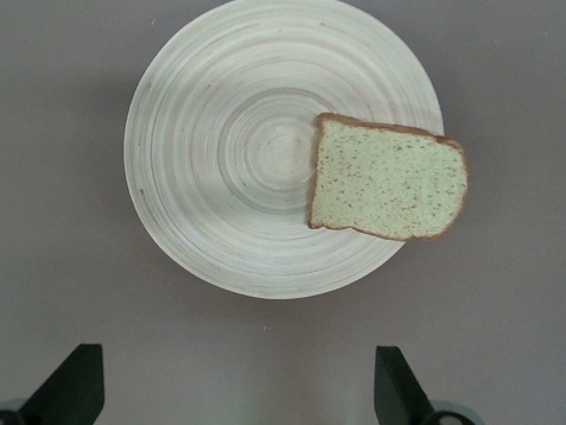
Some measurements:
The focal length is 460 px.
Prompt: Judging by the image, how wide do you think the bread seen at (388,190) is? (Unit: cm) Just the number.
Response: 14.1

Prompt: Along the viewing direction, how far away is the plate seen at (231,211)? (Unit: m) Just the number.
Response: 0.472

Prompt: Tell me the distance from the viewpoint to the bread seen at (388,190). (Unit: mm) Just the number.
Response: 433

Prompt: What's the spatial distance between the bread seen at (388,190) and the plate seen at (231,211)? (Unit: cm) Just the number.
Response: 15.7

